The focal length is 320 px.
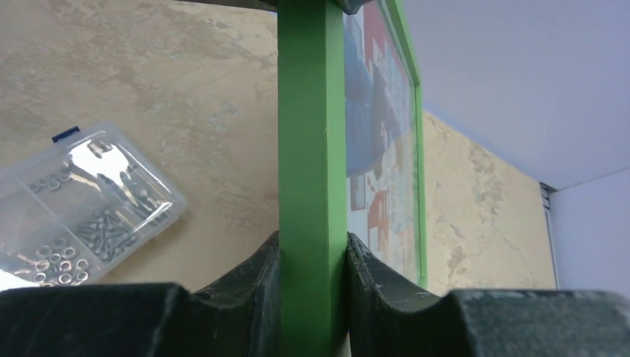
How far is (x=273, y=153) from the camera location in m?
0.491

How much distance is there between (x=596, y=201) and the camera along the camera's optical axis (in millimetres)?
760

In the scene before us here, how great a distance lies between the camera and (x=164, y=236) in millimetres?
377

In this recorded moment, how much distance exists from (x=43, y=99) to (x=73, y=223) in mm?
161

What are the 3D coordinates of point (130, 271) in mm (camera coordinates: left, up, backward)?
(207, -96, -348)

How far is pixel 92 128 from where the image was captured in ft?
1.148

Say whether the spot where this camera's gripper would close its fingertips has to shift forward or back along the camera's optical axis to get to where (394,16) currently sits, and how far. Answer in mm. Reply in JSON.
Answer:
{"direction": "forward", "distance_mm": 136}

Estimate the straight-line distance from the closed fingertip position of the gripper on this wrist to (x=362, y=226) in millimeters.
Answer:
34

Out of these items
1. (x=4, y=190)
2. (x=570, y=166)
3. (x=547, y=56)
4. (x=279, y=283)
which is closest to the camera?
(x=279, y=283)

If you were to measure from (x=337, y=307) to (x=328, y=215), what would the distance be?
0.110 feet

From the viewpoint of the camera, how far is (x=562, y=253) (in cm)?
77.2

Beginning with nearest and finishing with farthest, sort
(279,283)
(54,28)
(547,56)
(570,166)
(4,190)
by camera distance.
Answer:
(279,283) < (4,190) < (54,28) < (547,56) < (570,166)

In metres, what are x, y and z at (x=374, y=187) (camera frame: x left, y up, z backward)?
(-0.034, -0.003, -0.204)

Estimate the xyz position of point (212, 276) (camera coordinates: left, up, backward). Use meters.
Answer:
(0.129, -0.111, -0.384)

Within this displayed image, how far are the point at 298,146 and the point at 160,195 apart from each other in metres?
0.326

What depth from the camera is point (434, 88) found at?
679mm

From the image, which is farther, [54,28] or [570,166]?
[570,166]

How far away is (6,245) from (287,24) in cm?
36.5

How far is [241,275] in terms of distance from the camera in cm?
9.0

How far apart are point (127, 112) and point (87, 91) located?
0.052m

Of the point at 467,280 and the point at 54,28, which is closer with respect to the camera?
the point at 54,28

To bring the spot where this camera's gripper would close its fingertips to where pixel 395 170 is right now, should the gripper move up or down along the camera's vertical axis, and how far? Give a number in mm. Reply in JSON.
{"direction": "up", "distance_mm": 37}

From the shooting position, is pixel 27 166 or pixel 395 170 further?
pixel 27 166

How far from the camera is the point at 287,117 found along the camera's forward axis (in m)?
0.118

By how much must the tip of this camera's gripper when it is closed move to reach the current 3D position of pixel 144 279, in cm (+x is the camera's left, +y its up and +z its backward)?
(19.2, -7.9, -20.3)

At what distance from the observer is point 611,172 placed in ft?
2.468

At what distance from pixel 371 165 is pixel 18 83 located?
43.1 centimetres
